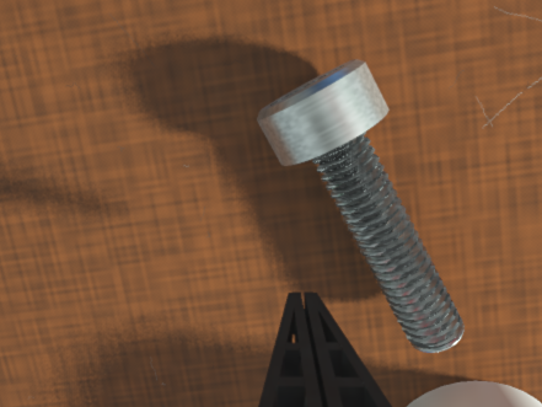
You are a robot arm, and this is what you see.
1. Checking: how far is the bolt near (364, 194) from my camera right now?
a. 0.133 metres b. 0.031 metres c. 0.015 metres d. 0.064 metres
a
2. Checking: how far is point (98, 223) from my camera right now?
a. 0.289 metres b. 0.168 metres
b
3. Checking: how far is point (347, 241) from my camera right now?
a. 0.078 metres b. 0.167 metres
b
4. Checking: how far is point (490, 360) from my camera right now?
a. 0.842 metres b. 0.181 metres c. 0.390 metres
b
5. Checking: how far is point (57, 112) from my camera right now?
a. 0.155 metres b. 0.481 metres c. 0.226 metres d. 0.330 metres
a
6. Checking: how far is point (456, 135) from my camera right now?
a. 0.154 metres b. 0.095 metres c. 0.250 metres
a
